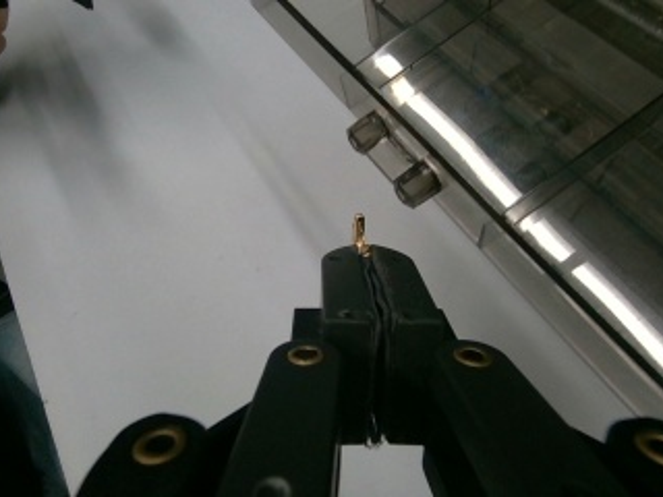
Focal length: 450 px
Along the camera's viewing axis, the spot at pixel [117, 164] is 27.9 cm out.
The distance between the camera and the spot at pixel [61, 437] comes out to 22.0 cm.
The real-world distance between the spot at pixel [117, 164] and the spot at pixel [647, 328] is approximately 29.2 cm.
